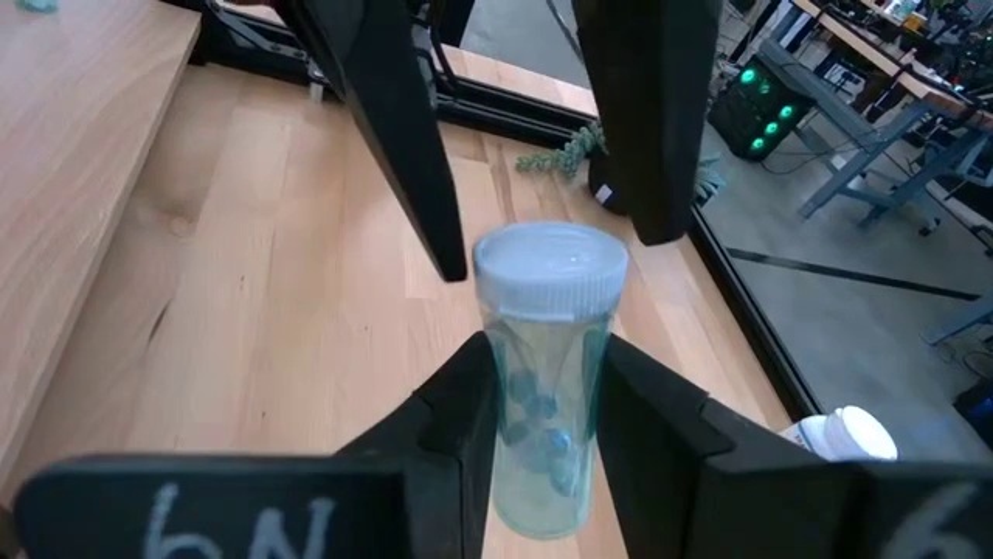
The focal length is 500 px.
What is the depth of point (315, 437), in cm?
27.2
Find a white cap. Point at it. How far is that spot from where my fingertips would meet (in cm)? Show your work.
Where the fingertips would meet: at (547, 359), depth ≈ 10.9 cm
White cap: at (550, 274), depth ≈ 8.1 cm
Ahead = object depth − fingertip depth = 8.1 − 10.9 = -2.8 cm
Right of the fingertips ≈ -0.2 cm
Down from the fingertips ≈ -1.8 cm
Straight-line distance = √(ahead² + right² + down²) = √((-2.8)² + (-0.2)² + (-1.8)²) = 3.3 cm
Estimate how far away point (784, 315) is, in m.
2.199
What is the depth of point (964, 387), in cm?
242.0
